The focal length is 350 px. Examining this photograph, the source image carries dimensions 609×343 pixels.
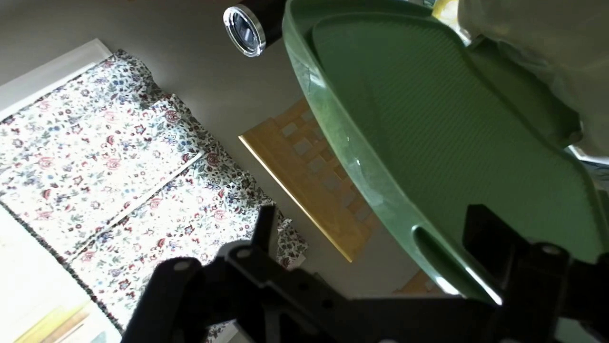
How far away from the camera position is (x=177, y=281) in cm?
9.9

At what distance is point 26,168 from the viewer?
1.266 metres

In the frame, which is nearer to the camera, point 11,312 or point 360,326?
point 360,326

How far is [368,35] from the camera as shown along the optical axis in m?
0.222

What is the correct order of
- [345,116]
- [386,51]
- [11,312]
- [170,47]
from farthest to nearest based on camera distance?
[170,47]
[11,312]
[386,51]
[345,116]

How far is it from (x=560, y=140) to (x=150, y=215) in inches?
53.53

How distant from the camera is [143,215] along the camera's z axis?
134.6 centimetres

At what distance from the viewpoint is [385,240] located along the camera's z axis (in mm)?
1341

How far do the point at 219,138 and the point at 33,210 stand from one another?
71.7cm

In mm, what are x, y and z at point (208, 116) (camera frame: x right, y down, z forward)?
(-437, -253, 1540)

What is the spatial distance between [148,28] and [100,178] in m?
0.727

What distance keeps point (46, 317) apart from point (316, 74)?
5.034 ft

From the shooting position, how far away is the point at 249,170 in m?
1.540

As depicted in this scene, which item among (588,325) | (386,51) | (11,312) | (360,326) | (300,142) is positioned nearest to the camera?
(360,326)

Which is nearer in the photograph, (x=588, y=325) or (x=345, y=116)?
(x=588, y=325)

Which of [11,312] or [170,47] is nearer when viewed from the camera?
[11,312]

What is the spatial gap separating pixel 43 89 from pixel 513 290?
5.621 feet

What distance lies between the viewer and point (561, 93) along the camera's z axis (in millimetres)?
261

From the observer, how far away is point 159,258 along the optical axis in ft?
4.332

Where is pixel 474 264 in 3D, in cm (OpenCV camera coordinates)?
(6.6, 3.6, 13.8)

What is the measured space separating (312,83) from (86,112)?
1497 millimetres

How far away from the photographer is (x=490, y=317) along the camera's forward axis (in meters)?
0.080

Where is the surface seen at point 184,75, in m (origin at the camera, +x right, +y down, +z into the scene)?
(-0.546, -0.443, 1.560)
